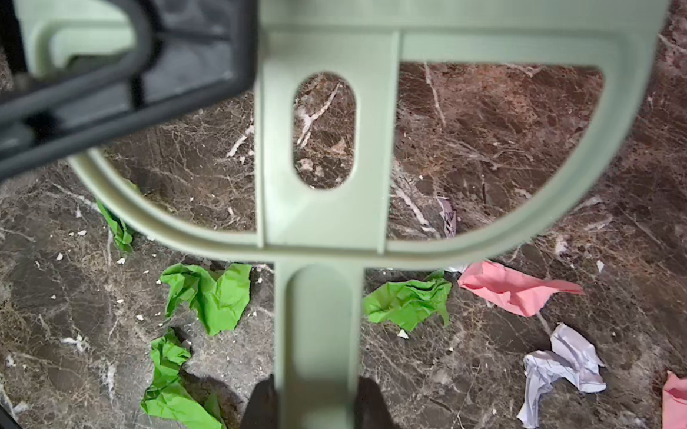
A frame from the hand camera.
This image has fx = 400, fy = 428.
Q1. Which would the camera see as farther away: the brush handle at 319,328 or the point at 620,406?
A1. point at 620,406

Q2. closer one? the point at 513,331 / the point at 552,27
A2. point at 552,27

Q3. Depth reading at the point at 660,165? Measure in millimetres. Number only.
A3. 345

